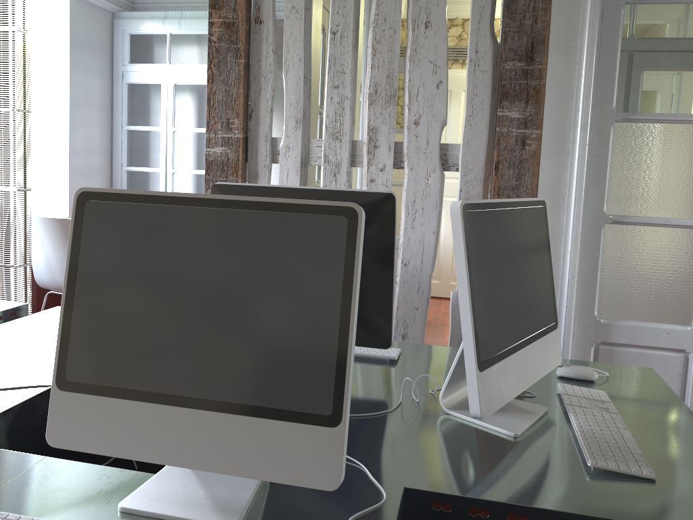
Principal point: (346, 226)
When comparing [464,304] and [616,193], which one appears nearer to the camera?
[464,304]

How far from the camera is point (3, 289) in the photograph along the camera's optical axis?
3.11 meters

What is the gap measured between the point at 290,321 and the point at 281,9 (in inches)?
228

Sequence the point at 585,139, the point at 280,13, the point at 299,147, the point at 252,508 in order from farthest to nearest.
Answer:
the point at 280,13
the point at 299,147
the point at 585,139
the point at 252,508

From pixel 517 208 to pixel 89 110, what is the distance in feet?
18.4

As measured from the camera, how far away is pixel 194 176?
661cm

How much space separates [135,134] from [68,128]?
3.42ft

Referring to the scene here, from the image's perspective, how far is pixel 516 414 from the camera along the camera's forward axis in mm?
1333

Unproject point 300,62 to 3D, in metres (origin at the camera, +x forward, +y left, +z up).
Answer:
(2.65, 0.20, 0.72)

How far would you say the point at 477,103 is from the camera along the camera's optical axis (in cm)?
250

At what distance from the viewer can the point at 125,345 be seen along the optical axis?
0.94 m

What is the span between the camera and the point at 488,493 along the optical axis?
1.01 meters

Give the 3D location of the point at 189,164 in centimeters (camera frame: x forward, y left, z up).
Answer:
(661, 173, 69)

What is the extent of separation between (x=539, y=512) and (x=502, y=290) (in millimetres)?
428

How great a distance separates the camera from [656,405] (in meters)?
1.44

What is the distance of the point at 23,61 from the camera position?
3.03m

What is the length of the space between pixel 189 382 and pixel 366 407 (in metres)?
0.55

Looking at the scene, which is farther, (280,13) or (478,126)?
(280,13)

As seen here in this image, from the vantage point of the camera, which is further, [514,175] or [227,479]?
[514,175]

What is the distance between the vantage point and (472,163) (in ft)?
8.30

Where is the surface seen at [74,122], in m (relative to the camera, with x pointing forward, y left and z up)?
(5.79, 2.63, 1.00)

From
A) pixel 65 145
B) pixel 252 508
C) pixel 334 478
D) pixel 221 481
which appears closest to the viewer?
pixel 334 478

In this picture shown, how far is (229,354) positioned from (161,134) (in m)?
5.76
